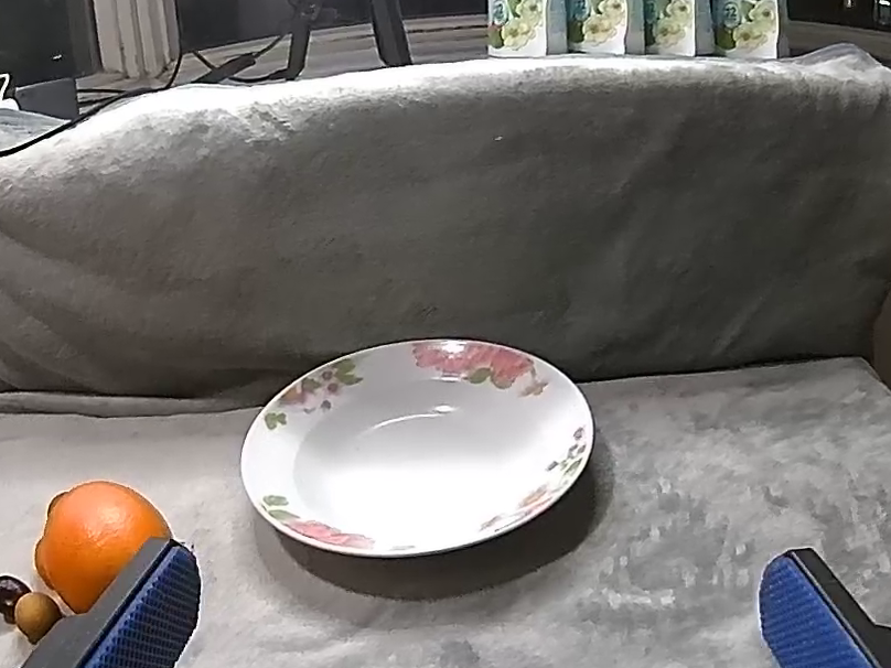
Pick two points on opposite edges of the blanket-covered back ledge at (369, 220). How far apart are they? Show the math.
Actual size: about 16.0 cm
Endpoints: (362, 73), (375, 344)
Size in pixels = sqrt((375 - 362)^2 + (344 - 73)^2) = 271 px
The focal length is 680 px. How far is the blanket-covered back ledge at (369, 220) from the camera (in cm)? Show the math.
Distance from the camera = focal length * actual size / size in pixels = 680 * 16.0 / 271 = 40.1 cm
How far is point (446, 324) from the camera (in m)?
0.408
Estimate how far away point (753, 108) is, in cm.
34.3
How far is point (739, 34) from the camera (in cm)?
48.6
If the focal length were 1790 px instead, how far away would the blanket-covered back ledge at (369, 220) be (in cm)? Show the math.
Distance from the camera = focal length * actual size / size in pixels = 1790 * 16.0 / 271 = 105.7 cm
